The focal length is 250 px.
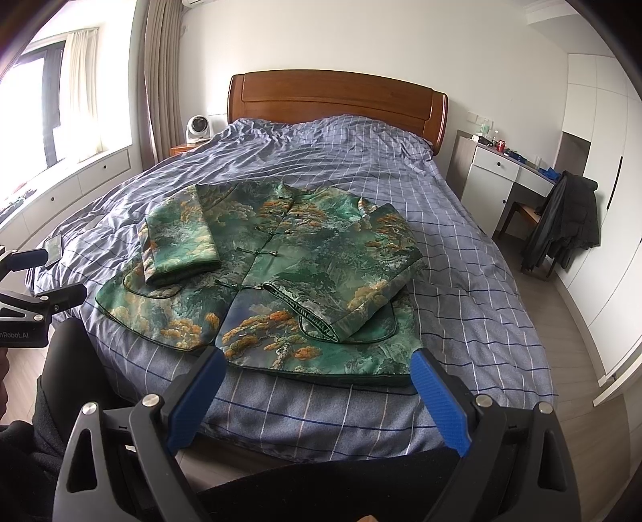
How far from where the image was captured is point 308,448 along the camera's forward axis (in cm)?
26.9

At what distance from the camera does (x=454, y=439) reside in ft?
0.214

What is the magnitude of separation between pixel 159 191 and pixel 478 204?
200.9 cm

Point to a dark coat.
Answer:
(566,225)

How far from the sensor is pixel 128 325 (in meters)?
0.301

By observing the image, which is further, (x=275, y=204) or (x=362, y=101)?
(x=362, y=101)

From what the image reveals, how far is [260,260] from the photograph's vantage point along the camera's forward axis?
0.427 meters

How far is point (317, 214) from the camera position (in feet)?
1.997

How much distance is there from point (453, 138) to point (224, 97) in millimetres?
2126

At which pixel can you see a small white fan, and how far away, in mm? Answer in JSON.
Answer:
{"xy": [198, 127], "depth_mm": 1844}

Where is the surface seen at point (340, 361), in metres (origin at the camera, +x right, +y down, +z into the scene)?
(0.029, 0.103, 0.288)

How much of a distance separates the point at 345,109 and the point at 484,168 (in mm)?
1144

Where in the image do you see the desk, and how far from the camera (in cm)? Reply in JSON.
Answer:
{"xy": [506, 165], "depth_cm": 126.8}

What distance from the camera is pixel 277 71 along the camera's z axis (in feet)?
4.887

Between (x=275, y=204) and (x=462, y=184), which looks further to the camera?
(x=462, y=184)

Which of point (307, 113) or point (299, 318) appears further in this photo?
point (307, 113)

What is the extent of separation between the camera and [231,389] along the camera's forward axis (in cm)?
29.1

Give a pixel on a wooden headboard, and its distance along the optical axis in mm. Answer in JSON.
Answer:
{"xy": [337, 100], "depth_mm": 1574}

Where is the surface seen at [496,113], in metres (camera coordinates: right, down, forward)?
(1.568, -1.430, 1.360)

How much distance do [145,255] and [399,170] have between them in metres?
1.166

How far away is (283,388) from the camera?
0.975ft
